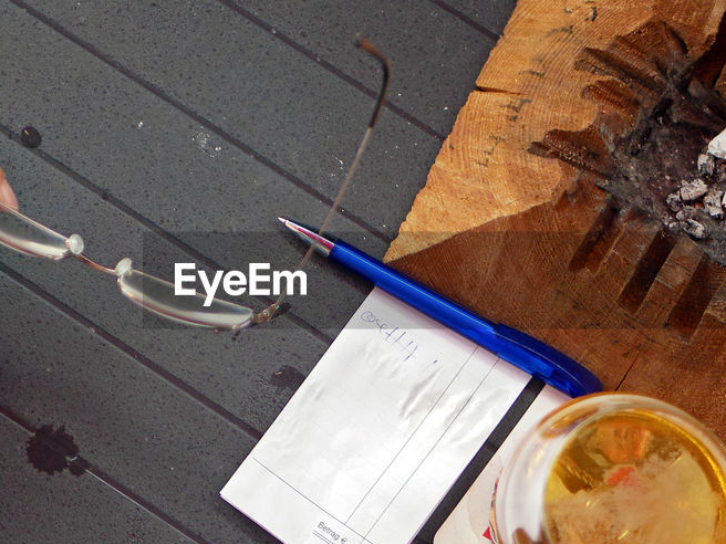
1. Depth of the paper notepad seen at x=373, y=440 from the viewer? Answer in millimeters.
458 millimeters, roughly.
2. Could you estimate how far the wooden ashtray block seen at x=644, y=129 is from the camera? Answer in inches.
Close to 18.1 inches.
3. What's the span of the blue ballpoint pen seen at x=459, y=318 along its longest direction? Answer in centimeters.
I'd guess 14.0 centimeters.
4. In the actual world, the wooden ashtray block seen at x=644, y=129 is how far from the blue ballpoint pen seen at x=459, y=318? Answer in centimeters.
Somewhere around 10.5 centimeters.
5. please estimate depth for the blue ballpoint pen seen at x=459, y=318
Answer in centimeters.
The blue ballpoint pen seen at x=459, y=318 sits about 45.2 centimeters away.
